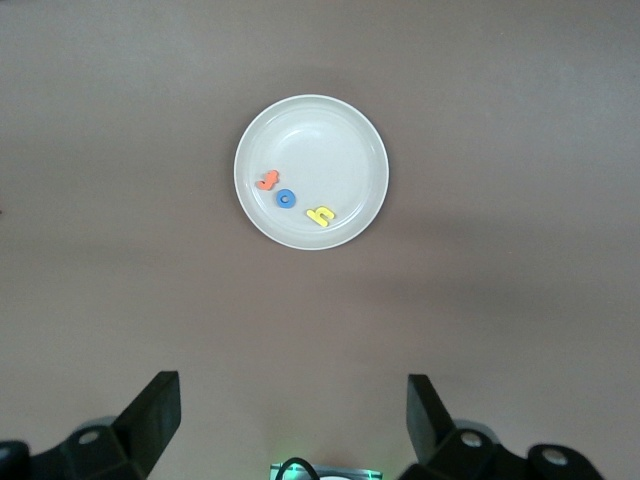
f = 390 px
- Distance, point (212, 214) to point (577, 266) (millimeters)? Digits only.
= 529
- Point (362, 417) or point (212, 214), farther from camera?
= point (362, 417)
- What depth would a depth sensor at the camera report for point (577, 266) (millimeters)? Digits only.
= 558
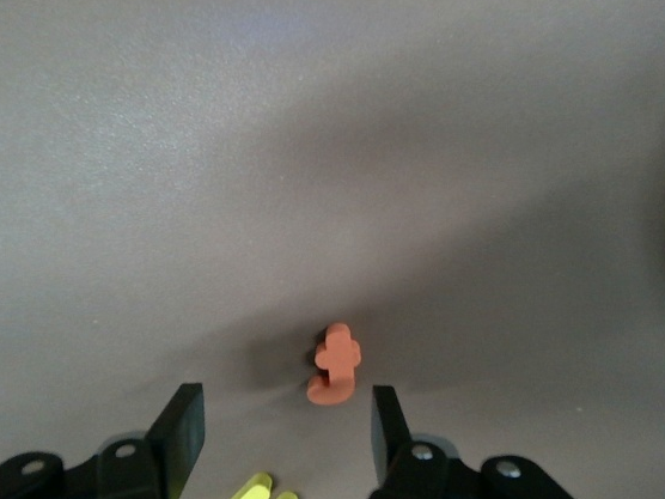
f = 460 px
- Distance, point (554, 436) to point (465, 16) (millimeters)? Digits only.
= 163
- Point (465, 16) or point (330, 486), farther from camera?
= point (330, 486)
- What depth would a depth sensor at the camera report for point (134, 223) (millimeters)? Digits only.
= 167
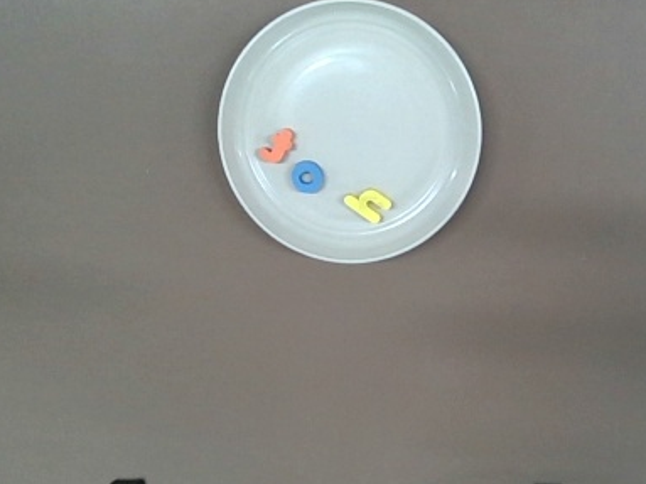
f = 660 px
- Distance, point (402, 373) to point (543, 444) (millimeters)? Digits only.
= 151
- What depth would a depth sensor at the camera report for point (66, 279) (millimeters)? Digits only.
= 575
